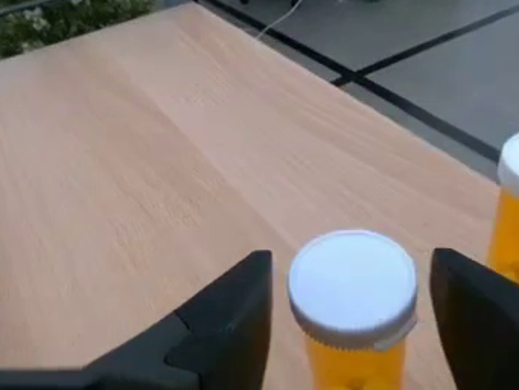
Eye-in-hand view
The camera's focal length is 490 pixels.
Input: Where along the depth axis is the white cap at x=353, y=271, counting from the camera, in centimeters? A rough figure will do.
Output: 10 centimeters.
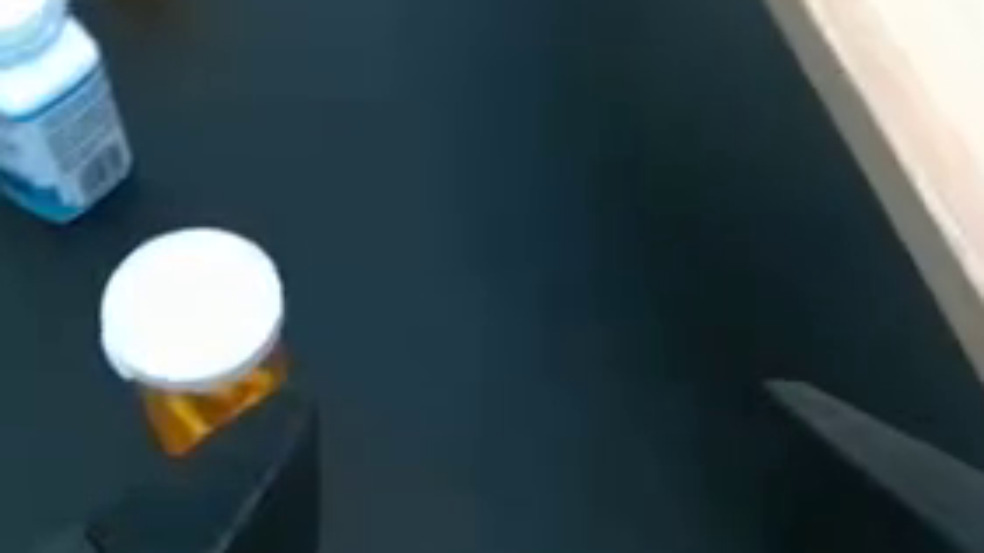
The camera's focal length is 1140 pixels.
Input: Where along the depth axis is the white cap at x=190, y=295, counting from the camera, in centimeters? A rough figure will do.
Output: 28 centimeters.
